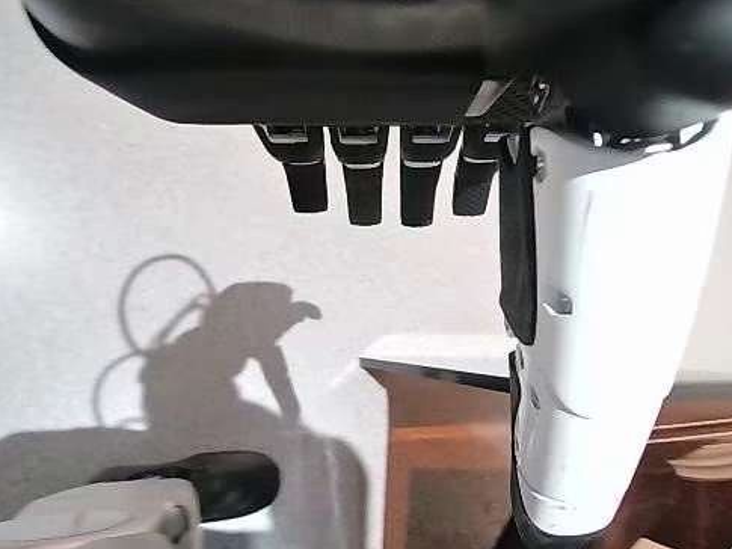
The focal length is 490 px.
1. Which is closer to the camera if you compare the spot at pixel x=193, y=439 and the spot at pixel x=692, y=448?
The spot at pixel x=692, y=448
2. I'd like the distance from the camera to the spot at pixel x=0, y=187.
557 millimetres
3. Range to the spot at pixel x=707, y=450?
339 millimetres
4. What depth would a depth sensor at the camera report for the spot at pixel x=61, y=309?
541 millimetres
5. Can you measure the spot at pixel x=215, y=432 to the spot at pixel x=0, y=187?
355 millimetres
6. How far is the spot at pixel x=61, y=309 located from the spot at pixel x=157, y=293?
93 millimetres
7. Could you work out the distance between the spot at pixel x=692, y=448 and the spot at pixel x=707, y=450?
22 millimetres
